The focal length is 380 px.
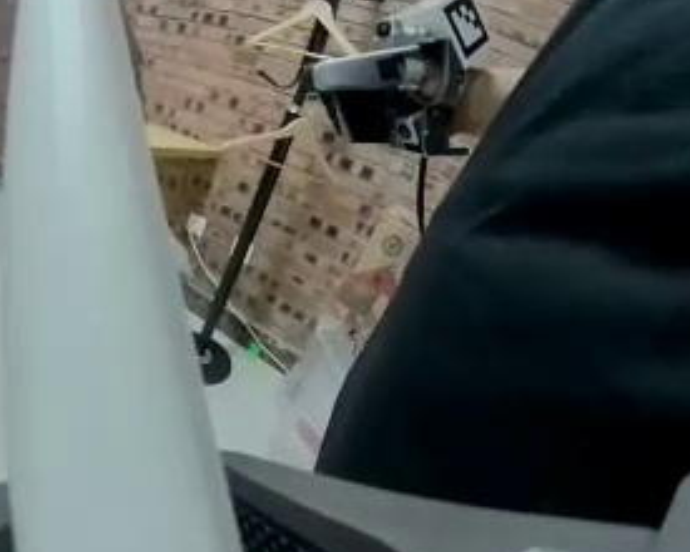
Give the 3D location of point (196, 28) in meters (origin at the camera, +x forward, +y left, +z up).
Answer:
(1.300, 0.512, 1.020)

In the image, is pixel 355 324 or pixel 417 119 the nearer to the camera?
pixel 417 119

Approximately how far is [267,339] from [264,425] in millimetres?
382

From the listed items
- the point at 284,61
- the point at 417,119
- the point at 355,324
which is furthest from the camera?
the point at 284,61

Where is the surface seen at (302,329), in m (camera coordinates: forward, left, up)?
(1.481, 0.156, -0.207)

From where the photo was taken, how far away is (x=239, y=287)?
149.7 cm

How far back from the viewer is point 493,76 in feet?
1.26

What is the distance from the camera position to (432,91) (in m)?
0.35

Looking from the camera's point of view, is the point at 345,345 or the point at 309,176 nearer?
the point at 345,345

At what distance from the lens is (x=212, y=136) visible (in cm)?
140.1

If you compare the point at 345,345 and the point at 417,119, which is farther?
the point at 345,345

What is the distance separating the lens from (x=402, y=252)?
971 millimetres

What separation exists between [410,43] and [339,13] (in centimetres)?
110.8

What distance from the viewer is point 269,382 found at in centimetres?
142.9

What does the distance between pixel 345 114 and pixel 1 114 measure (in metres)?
2.51

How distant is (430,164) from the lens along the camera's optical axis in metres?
1.27

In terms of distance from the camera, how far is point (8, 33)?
1.43 meters

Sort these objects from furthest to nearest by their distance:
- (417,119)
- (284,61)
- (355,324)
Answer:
1. (284,61)
2. (355,324)
3. (417,119)

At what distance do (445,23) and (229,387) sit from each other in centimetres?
123.8

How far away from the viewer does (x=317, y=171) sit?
1.34 metres

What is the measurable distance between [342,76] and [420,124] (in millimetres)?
94

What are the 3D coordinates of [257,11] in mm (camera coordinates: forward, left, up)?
(1254, 246, 999)

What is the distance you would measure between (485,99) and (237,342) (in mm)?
1346
